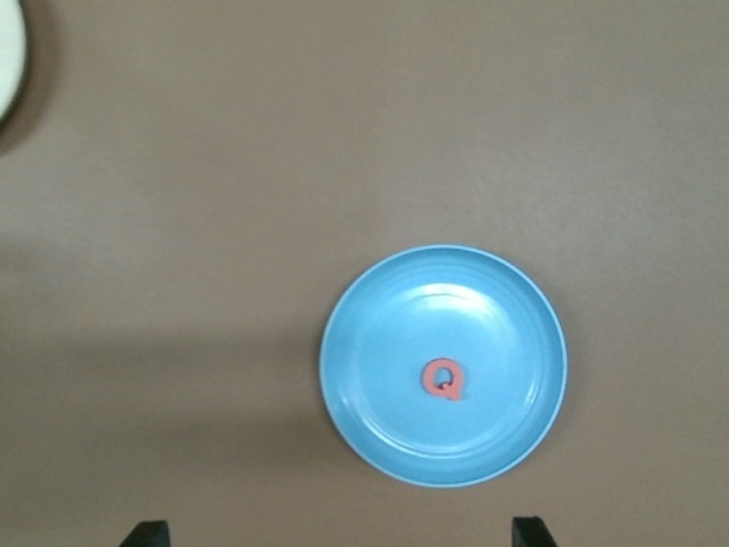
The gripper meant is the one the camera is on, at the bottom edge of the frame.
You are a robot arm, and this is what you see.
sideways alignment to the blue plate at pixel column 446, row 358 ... Right by 68 mm
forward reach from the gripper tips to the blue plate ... 321 mm
